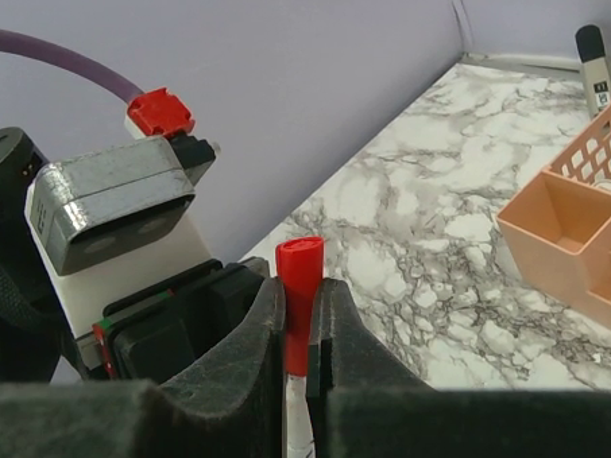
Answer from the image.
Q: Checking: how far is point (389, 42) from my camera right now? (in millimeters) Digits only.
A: 784
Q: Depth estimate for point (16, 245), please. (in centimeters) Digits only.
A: 22.4
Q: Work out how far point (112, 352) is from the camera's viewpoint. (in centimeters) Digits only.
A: 18.1
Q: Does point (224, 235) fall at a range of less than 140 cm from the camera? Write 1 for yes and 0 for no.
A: 1
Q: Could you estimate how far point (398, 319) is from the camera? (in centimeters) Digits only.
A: 53.8
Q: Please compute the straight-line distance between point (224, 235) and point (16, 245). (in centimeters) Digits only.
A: 55.3
